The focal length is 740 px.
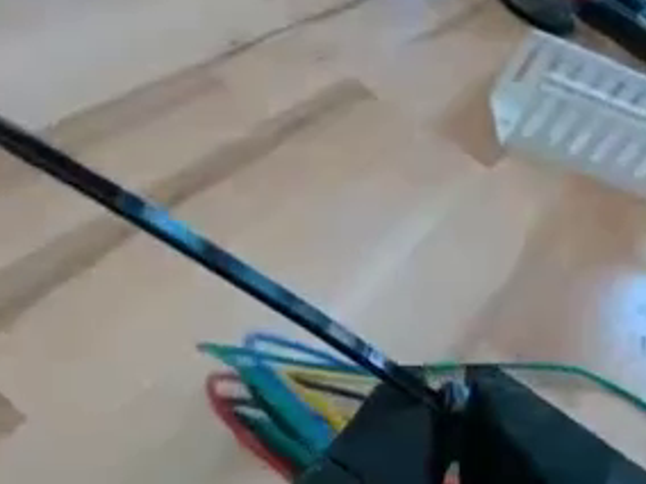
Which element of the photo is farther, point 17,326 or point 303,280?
point 303,280

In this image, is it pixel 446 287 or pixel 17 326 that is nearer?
pixel 17 326

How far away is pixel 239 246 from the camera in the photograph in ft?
0.891

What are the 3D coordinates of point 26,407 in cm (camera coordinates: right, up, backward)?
(-7.9, -4.5, -19.9)

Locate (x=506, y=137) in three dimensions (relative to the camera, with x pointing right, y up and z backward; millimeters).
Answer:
(98, 55, -390)

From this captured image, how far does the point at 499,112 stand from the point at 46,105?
0.784 ft

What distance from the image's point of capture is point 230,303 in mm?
250

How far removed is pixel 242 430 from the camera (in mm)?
218

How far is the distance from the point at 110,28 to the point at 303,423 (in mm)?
205

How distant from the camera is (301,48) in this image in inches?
15.22

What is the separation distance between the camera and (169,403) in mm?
216

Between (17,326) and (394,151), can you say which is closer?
(17,326)

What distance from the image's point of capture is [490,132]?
404 mm

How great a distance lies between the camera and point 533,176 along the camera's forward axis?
38.8 centimetres

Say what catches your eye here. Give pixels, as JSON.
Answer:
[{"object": "cables", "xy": [305, 391]}, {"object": "ziptie", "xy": [37, 153]}]

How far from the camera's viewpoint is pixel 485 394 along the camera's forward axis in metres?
0.091

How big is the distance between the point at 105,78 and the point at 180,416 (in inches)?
6.21

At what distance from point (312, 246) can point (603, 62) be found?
0.218 meters
